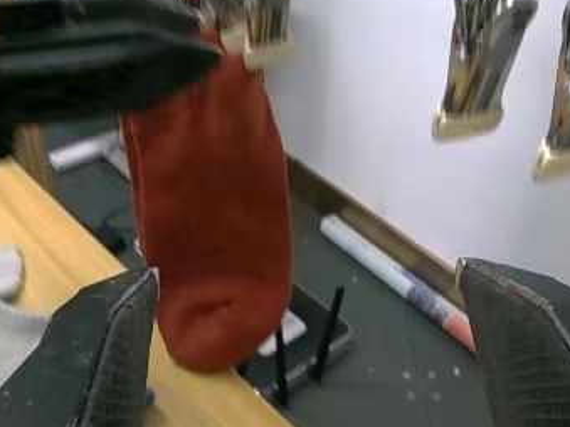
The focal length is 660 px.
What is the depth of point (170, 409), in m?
0.355
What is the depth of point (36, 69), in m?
0.193
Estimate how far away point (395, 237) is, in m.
1.301
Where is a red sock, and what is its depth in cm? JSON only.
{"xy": [207, 158], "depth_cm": 33.4}
